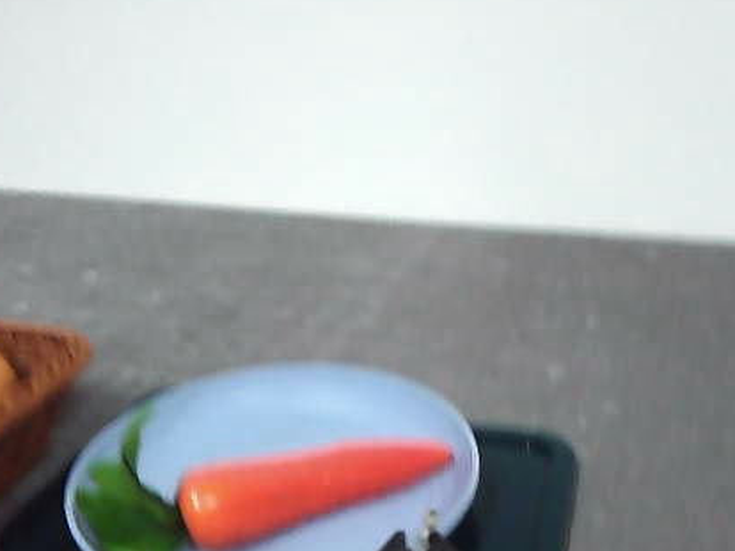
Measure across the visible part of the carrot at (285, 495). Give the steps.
True size: about 12.9 cm
Endpoints: (181, 514), (437, 469)
Size in the image = sqrt((437 - 181)^2 + (514 - 469)^2) = 260 px
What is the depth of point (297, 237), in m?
0.753
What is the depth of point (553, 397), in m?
0.501
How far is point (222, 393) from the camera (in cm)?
46.1
